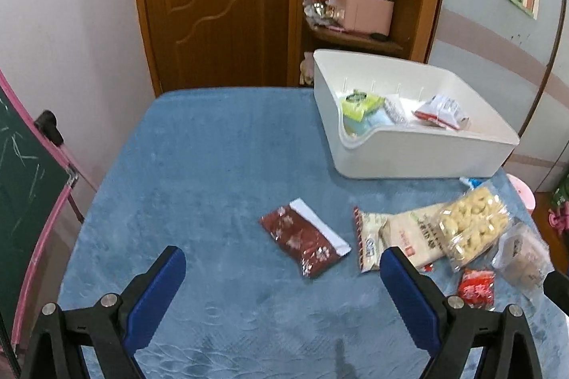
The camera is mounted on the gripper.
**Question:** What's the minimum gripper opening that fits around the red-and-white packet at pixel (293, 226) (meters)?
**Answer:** 0.046 meters

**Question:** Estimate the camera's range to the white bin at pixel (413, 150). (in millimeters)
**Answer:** 249 millimeters

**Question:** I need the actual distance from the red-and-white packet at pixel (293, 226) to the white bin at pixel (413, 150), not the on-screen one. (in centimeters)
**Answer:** 16.0 centimeters

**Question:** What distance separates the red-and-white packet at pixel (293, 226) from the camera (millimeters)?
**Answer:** 234 millimeters

